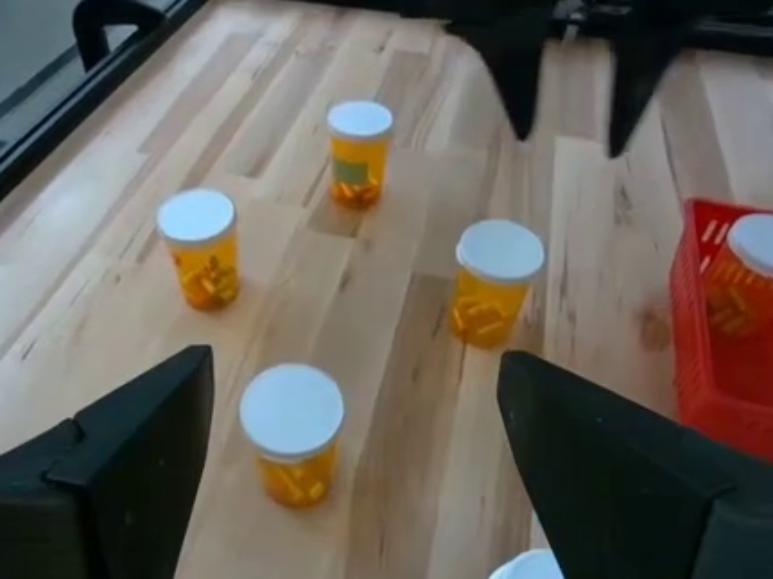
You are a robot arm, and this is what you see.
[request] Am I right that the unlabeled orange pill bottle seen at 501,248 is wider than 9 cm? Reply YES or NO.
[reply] NO
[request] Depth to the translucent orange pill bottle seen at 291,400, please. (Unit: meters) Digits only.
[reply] 0.252
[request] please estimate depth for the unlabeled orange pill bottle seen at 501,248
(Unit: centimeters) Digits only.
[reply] 31.3
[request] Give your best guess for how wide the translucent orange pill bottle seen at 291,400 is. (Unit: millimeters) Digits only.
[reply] 36
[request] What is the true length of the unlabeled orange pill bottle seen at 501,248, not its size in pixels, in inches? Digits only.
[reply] 2.9
